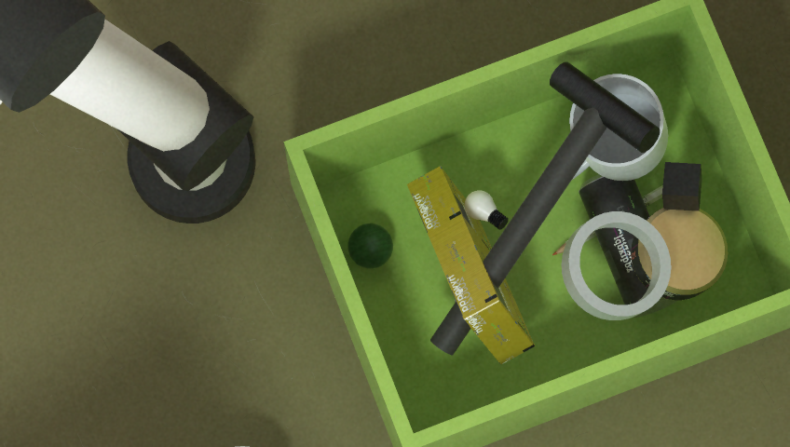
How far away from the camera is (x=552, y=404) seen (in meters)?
2.575

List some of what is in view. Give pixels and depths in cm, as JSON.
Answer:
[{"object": "ball", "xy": [370, 246], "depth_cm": 267.1}, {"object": "box", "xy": [467, 266], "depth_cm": 257.3}]

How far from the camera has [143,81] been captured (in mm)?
2248

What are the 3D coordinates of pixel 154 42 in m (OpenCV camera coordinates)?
(-0.232, -0.174, 2.759)

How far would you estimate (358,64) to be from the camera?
9.036 feet

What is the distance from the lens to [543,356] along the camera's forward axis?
2.692 meters

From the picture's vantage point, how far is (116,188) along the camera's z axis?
107.46 inches

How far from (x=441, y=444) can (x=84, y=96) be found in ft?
1.855

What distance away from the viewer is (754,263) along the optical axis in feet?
8.889

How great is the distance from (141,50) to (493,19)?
59.3 cm

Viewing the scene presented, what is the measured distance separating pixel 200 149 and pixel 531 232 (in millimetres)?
305

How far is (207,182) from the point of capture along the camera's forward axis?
2.682 m

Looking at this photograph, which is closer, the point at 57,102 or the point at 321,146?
the point at 321,146

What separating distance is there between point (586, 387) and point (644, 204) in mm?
221

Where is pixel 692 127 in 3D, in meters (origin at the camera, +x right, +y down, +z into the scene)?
(0.284, -0.092, 2.737)

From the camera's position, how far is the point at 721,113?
262.9 cm
